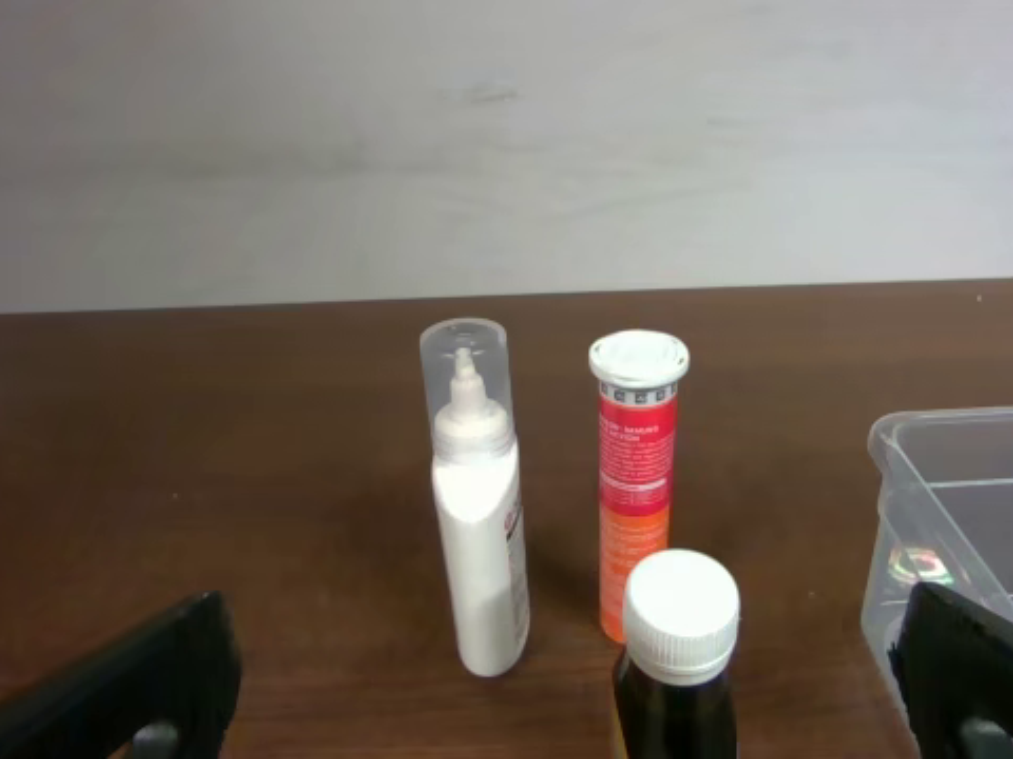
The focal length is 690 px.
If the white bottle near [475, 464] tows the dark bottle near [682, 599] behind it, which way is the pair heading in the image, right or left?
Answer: left
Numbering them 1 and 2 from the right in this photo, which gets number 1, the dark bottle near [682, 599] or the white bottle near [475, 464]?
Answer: the dark bottle
